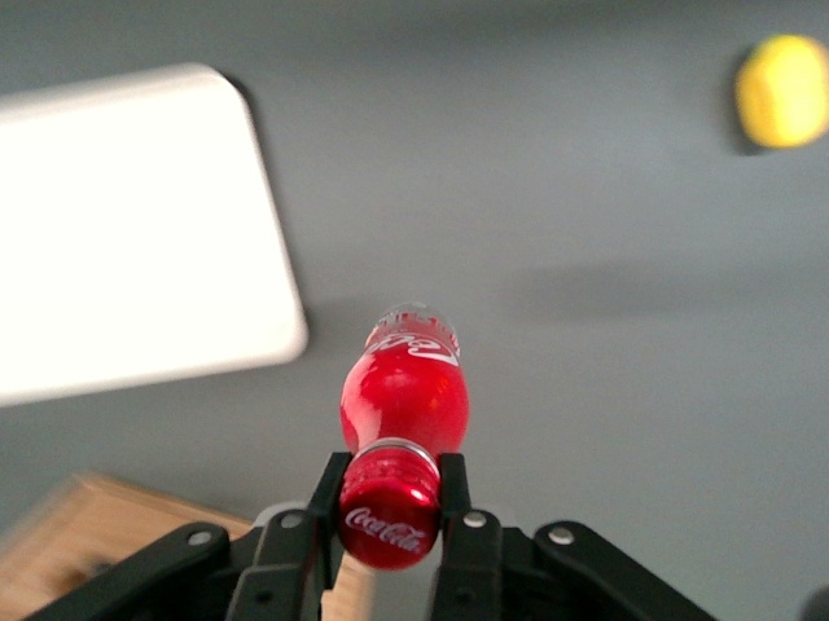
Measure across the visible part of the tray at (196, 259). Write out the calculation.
Physical size ≈ 28.1 cm
Opposite edges: (109, 79), (156, 382)
Size in the image = √((156 - 109)² + (382 - 79)²) = 307 px
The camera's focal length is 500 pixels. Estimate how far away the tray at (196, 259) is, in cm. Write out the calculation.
Depth = focal length × physical size / size in the image = 500 × 28.1 / 307 = 45.8 cm
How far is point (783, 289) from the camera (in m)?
0.471
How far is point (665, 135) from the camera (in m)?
0.426
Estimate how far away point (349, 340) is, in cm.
49.0
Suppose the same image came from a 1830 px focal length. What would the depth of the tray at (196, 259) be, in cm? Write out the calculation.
Depth = focal length × physical size / size in the image = 1830 × 28.1 / 307 = 167.5 cm
